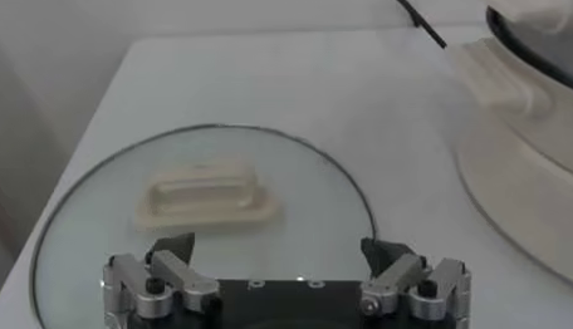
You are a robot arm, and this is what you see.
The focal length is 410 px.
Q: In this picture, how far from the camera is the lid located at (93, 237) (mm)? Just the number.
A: 337
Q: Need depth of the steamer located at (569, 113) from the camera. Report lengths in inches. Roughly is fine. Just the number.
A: 10
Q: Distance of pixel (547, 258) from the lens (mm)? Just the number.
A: 325
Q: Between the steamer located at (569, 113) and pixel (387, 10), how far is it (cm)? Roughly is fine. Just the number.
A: 44
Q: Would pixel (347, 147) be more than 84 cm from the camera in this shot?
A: No
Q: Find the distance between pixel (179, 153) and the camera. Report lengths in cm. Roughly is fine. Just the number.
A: 42
